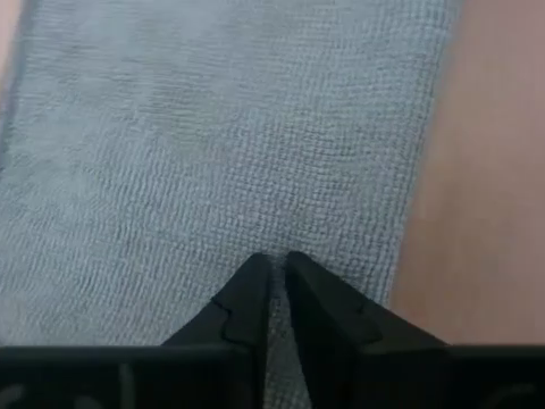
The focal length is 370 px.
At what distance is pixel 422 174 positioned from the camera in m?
0.10

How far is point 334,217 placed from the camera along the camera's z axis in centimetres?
10.3

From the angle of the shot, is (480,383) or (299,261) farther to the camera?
(299,261)

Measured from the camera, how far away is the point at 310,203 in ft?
0.34

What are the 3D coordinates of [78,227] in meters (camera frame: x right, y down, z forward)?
(-0.063, 0.008, 0.115)

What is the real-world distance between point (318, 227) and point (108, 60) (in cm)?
8.7

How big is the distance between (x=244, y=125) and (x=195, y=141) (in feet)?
0.05

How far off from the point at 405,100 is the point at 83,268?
0.357 feet

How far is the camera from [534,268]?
3.64 inches

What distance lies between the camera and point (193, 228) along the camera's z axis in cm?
11.0

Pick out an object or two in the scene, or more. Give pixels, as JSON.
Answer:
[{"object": "cloth", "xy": [276, 267]}]

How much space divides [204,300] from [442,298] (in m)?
0.07

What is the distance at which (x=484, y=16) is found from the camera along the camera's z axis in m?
0.10

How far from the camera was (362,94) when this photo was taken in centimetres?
10.2

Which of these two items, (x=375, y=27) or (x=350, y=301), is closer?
(x=350, y=301)

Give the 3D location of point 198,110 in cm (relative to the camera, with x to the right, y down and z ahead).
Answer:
(-2.3, -2.8, 11.0)

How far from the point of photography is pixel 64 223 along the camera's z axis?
116mm

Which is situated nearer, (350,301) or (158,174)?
(350,301)
